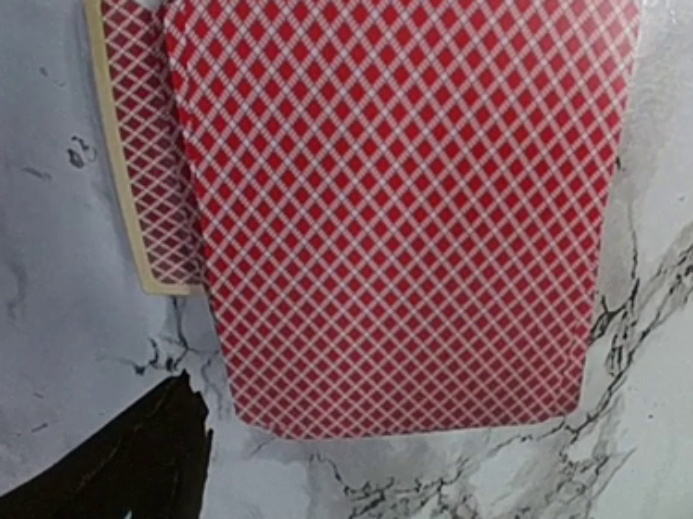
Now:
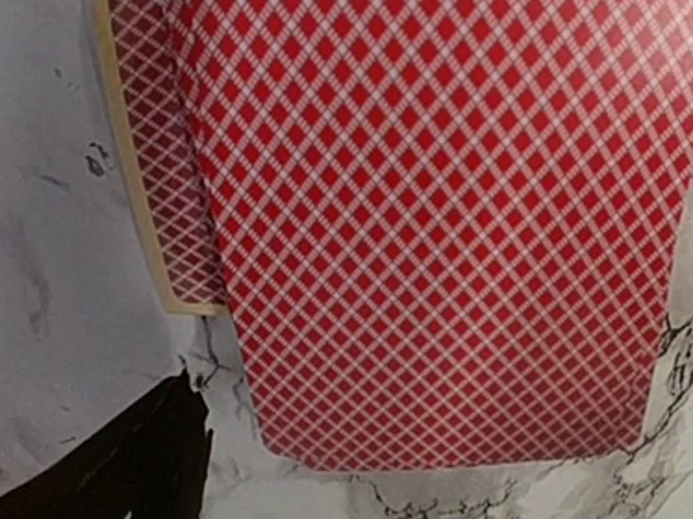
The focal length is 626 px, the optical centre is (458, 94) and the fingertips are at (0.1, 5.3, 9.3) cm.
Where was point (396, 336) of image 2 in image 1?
[357, 307]
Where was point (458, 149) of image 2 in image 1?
[412, 139]
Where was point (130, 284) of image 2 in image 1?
[107, 271]
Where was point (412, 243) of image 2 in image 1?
[372, 222]
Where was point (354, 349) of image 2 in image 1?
[320, 319]
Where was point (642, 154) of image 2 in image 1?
[571, 145]
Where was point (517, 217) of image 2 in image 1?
[463, 199]
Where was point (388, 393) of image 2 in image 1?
[349, 361]
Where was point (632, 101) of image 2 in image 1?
[562, 98]
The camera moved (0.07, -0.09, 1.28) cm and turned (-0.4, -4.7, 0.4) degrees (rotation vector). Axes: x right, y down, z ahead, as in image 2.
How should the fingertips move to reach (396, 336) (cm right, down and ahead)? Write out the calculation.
Same point in image 1: (357, 307)
Lens distortion: large, but it has little effect on this depth
Without the rotation = (357, 307) rotated by (0.4, 4.7, -0.4) degrees = (411, 301)
Parallax in y = 301 - 336 = -35 px
Pixels from centre = 301 - 94 = 207 px
Depth = (focal length * move down - pixels from centre * move ahead) / parallax = (626 * (-0.09) - 207 * 1.28) / (-35) = (-56.34 - 264.96) / (-35) = -321.3 / (-35) = 9.2 cm
Right of the camera ~ -1.0 cm
Down from the camera ~ 3.7 cm
From the fingertips = (right, down, depth) - fingertips = (-1.0, 3.7, 9.2) - (0.1, 5.3, 9.3) = (-1.1, -1.6, -0.1) cm
If I closed now, would that point be between the fingertips? maybe
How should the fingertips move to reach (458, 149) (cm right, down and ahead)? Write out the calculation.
Same point in image 1: (412, 139)
Lens distortion: small
Without the rotation = (412, 139) rotated by (0.4, 4.7, -0.4) degrees = (464, 135)
Parallax in y = 135 - 149 = -14 px
Pixels from centre = 135 - 94 = 41 px
Depth = (focal length * move down - pixels from centre * move ahead) / parallax = (626 * (-0.09) - 41 * 1.28) / (-14) = (-56.34 - 52.48) / (-14) = -108.82 / (-14) = 7.8 cm
Right of the camera = (x - centre x) * depth / focal length = (458 - 458) * 7.8 / 626 = 0.0 cm
Down from the camera = (y - centre y) * depth / focal length = (149 - 94) * 7.8 / 626 = 0.7 cm
From the fingertips = (right, down, depth) - fingertips = (0.0, 0.7, 7.8) - (0.1, 5.3, 9.3) = (-0.1, -4.6, -1.5) cm
If I closed now, would that point be between the fingertips? no
